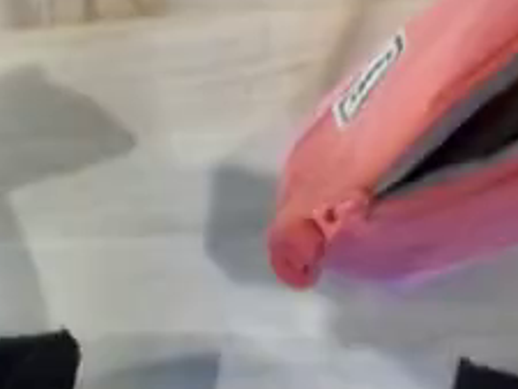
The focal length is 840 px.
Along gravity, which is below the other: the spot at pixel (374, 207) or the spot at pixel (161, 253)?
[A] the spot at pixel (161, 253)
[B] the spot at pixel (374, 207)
A
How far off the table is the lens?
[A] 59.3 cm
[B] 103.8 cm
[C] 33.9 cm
C
